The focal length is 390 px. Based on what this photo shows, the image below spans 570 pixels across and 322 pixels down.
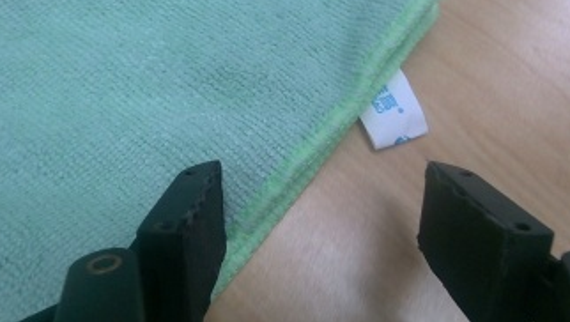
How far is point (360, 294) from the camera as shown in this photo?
106mm

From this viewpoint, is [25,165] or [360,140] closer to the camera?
[25,165]

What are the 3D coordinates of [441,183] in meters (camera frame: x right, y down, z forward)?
(0.034, 0.005, 0.083)

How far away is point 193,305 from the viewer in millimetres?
69

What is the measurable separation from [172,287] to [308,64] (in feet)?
0.24

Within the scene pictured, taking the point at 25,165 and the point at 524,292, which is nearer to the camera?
the point at 524,292

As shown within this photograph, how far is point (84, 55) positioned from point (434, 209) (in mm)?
106

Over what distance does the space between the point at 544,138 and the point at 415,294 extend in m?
0.07

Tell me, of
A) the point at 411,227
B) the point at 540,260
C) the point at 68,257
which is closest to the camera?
the point at 540,260

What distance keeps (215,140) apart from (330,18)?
0.06 meters

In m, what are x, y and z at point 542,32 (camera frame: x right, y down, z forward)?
(0.101, -0.050, 0.149)

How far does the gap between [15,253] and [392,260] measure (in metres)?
0.10

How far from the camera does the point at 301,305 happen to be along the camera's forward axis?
0.10 m

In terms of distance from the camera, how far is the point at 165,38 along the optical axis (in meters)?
0.12

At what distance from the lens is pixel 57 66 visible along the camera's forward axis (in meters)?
0.11

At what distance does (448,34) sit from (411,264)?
89 mm

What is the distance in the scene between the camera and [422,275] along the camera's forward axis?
0.357 ft

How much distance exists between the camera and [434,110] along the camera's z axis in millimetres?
131

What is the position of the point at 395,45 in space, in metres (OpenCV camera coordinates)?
(0.034, -0.036, 0.119)

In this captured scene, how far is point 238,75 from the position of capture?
0.11 meters

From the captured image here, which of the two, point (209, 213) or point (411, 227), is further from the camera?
point (411, 227)

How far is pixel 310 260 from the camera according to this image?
10.8 centimetres

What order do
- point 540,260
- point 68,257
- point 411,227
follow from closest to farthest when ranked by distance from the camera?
1. point 540,260
2. point 68,257
3. point 411,227
